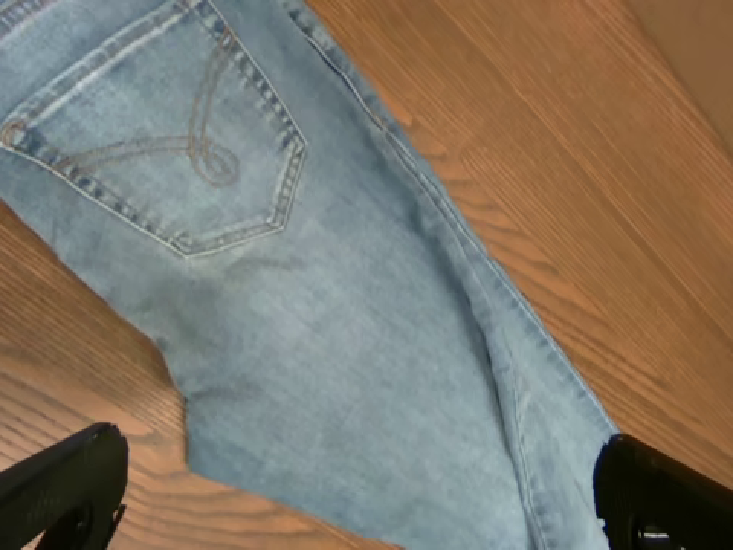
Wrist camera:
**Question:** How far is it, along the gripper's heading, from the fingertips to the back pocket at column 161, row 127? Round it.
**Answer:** 0.25 meters

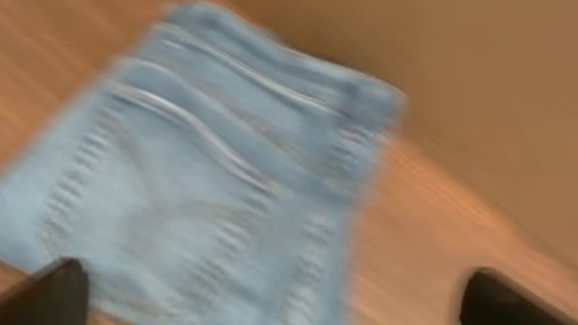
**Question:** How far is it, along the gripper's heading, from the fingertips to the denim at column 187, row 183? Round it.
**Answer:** 0.21 meters

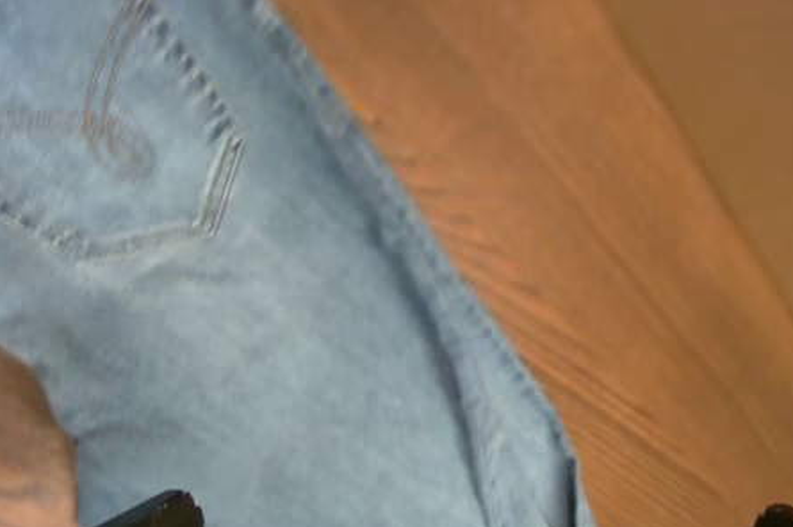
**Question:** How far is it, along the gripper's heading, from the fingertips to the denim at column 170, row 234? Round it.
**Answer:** 0.23 meters

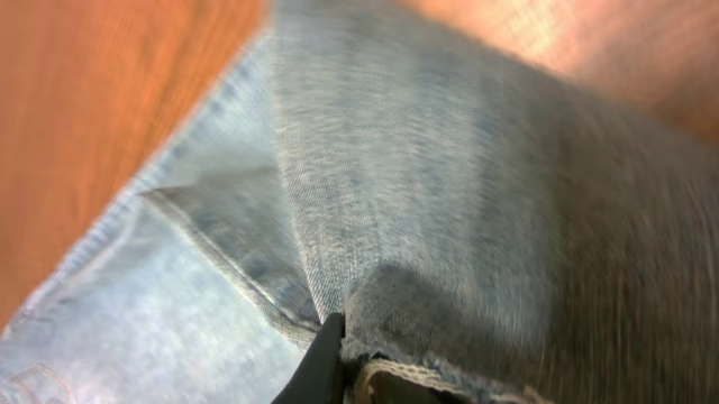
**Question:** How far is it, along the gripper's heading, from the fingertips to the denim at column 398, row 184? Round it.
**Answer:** 0.07 meters

